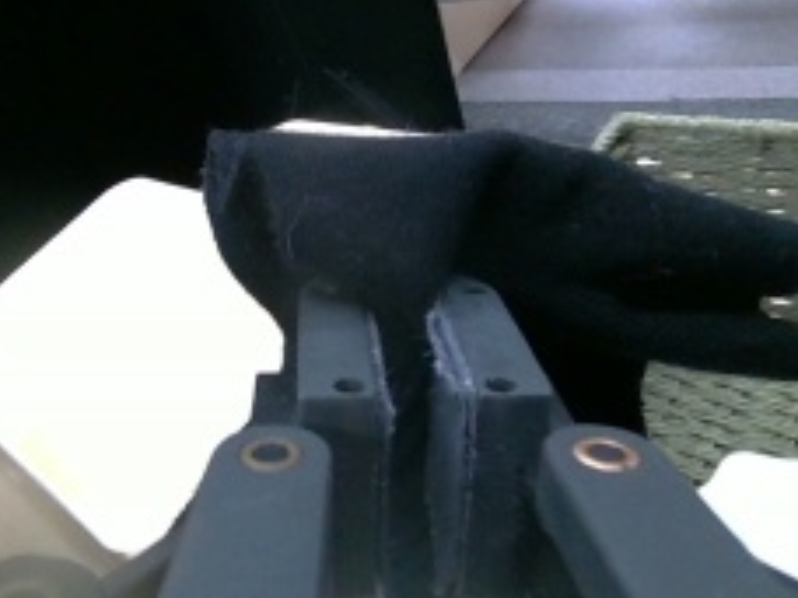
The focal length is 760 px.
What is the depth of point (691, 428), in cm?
32.4
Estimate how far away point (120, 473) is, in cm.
42.6
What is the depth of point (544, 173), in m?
0.11
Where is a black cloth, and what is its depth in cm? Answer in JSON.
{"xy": [631, 267], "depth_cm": 10.8}
